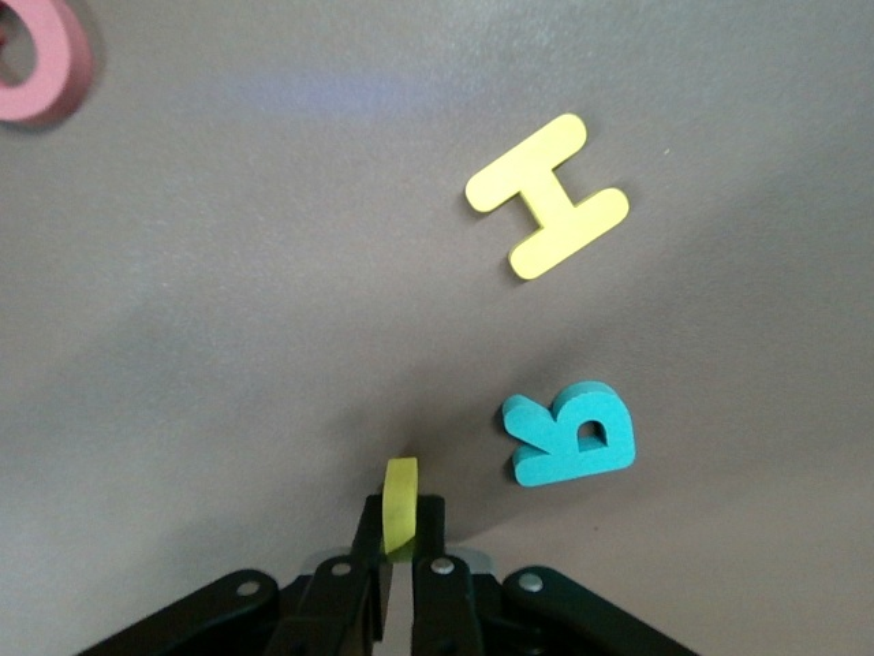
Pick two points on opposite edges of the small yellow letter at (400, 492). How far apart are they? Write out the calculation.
True size ≈ 2.5 cm
Opposite edges: (400, 458), (400, 547)
Apparent size = 547 − 458 = 89 px
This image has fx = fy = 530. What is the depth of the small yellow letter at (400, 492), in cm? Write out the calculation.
Distance from the camera = focal length × true size / apparent size = 530 × 2.5 / 89 = 14.9 cm
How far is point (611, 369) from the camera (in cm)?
15.0
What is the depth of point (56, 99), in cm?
12.2
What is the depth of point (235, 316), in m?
0.145
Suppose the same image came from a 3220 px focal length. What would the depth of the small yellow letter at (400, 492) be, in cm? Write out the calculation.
Distance from the camera = focal length × true size / apparent size = 3220 × 2.5 / 89 = 90.4 cm
